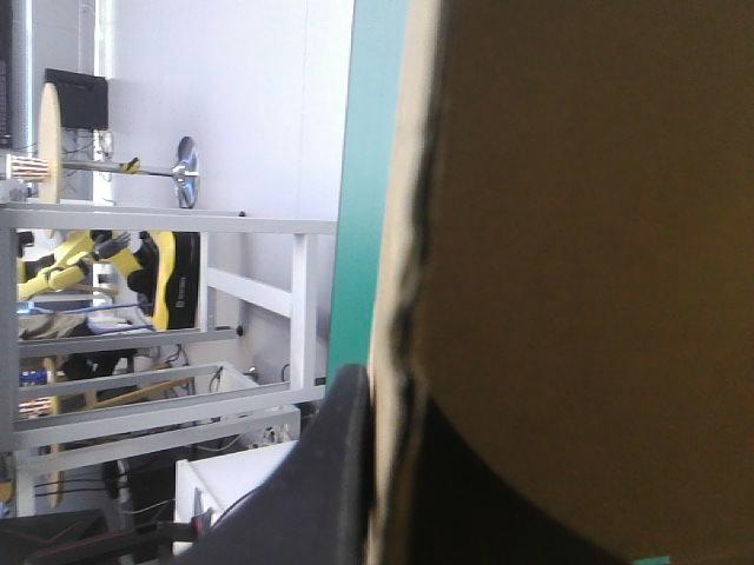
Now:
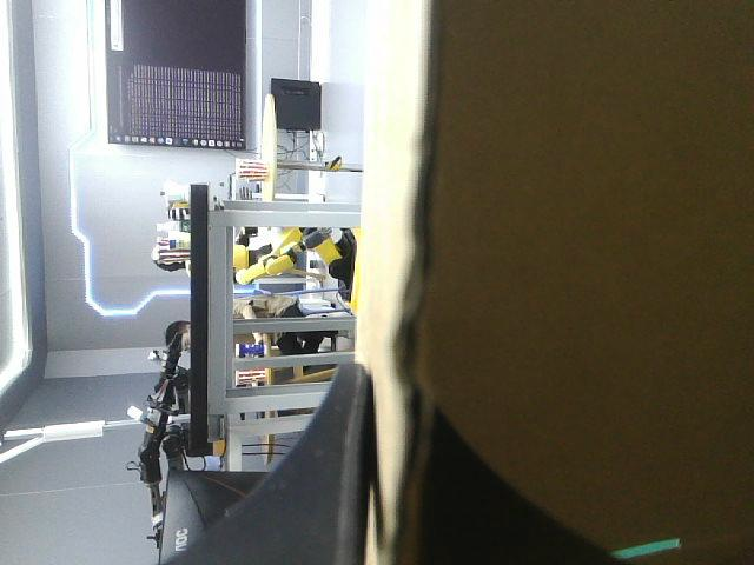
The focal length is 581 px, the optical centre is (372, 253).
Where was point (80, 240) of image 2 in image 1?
out of view
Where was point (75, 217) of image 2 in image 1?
out of view
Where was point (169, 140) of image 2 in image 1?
out of view
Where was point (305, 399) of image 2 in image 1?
[112, 425]
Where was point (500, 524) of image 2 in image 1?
on the gripper
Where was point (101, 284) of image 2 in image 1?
out of view
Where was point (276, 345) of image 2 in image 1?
[61, 370]
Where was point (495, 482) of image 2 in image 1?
on the gripper
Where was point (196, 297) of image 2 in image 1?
out of view
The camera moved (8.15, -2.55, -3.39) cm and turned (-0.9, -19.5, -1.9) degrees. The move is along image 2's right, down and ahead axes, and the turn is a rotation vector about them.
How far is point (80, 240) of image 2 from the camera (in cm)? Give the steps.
In image 1: out of view, so can't triangulate
Depth by eye: about 559.9 cm
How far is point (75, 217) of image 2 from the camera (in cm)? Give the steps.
In image 1: out of view, so can't triangulate
Depth by eye: about 556.7 cm
